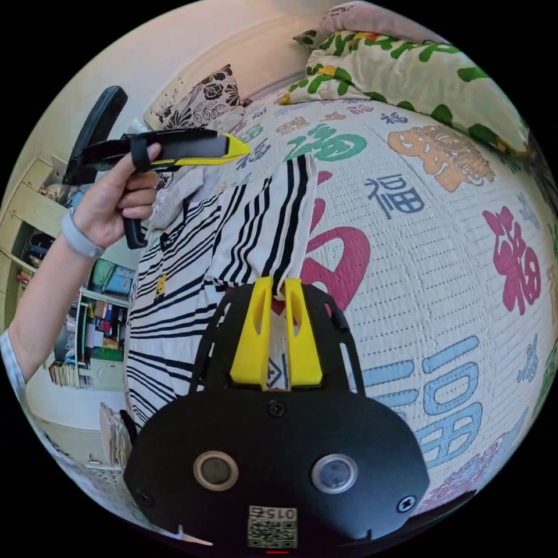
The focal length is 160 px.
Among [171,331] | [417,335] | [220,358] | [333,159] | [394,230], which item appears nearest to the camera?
[220,358]

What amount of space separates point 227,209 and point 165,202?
1.148 ft

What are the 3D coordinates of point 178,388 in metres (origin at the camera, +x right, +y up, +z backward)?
(-0.172, -0.183, -0.219)

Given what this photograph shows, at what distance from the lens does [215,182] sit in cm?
38.1

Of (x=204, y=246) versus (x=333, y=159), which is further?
(x=204, y=246)

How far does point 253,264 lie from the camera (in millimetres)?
192

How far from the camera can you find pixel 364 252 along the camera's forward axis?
0.14m

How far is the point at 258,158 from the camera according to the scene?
0.29 metres

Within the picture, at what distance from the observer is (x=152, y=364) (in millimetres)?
299

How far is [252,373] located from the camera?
0.197 feet

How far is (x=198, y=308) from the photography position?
239 mm

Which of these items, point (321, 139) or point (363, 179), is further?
point (321, 139)

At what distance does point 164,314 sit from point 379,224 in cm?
41.8

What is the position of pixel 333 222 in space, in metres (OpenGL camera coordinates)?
(0.061, 0.066, -0.165)

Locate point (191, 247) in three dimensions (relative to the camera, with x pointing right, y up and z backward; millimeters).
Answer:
(-187, 78, -322)

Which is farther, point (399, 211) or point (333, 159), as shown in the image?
point (333, 159)

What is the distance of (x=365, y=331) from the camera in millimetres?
122

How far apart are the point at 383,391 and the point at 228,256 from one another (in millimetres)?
242

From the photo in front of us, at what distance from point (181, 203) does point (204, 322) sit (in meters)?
0.43

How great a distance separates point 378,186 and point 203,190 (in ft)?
1.49

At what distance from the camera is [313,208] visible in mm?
183

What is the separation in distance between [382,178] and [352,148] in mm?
85

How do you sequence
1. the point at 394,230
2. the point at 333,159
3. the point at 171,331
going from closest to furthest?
the point at 394,230
the point at 333,159
the point at 171,331
